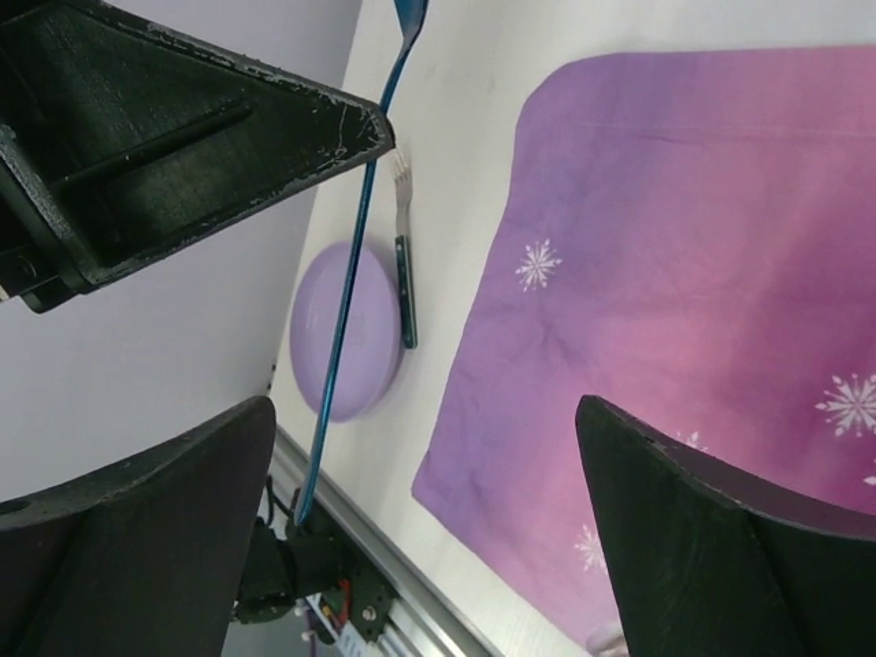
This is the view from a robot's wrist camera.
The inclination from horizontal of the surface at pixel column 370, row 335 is 4°.
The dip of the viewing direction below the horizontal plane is 44°.
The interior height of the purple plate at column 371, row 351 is 11 mm.
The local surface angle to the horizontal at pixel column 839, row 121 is 1°.
